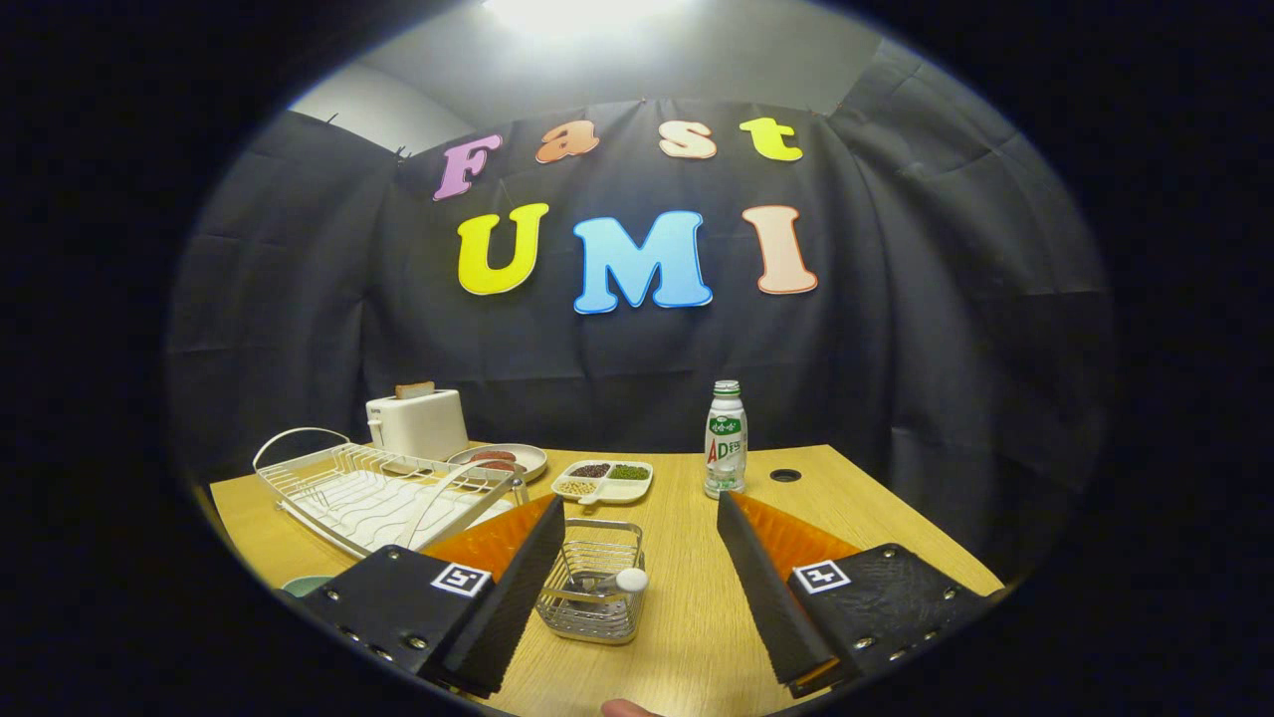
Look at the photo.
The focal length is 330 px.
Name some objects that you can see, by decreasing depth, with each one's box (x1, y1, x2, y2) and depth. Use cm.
colorful wall letter: [457, 203, 549, 295], 79.6 cm
colorful wall letter: [433, 134, 502, 201], 77.3 cm
colorful wall letter: [574, 211, 713, 314], 77.1 cm
colorful wall letter: [535, 120, 599, 163], 77.0 cm
colorful wall letter: [658, 120, 717, 159], 75.3 cm
colorful wall letter: [742, 205, 818, 294], 74.2 cm
white divided plate: [447, 444, 547, 483], 60.4 cm
white toaster: [366, 389, 469, 461], 53.0 cm
white divided plate: [550, 460, 653, 504], 46.4 cm
white green bottle: [704, 380, 747, 499], 43.0 cm

